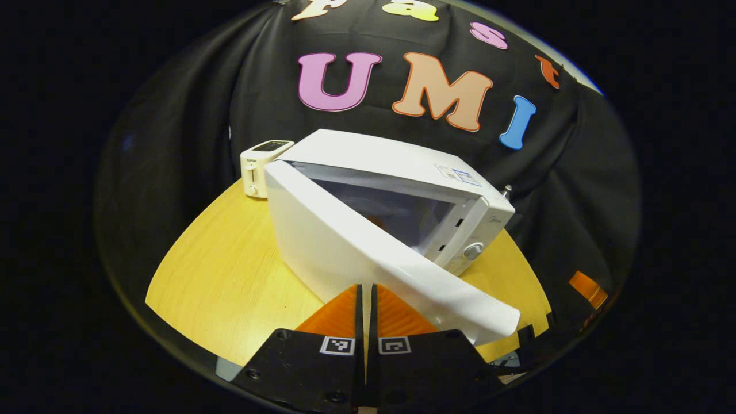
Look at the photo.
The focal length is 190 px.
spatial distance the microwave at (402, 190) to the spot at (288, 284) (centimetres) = 31
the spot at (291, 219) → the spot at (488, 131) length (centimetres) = 78
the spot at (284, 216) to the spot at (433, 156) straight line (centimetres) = 35
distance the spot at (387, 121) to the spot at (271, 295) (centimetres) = 71
